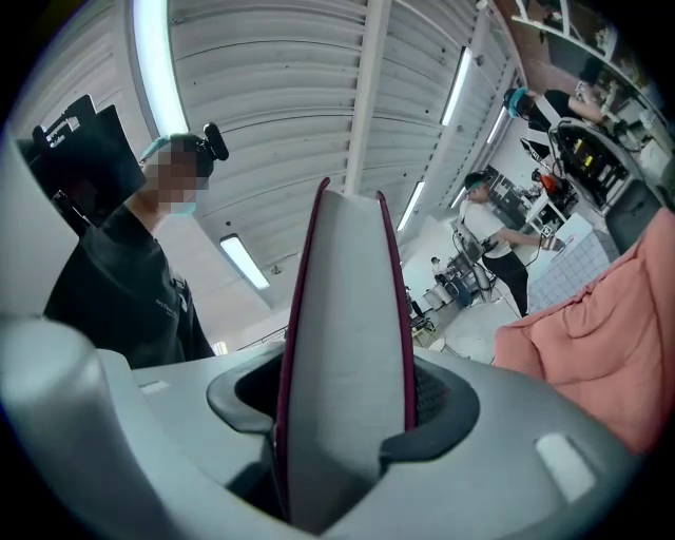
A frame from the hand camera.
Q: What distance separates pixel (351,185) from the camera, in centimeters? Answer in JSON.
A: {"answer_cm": 203}
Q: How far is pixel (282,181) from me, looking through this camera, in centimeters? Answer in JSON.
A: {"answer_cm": 164}
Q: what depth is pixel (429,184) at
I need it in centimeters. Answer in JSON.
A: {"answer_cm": 310}
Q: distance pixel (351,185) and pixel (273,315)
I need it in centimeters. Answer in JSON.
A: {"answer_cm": 351}
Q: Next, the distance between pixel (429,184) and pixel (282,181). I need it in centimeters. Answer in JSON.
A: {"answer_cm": 318}
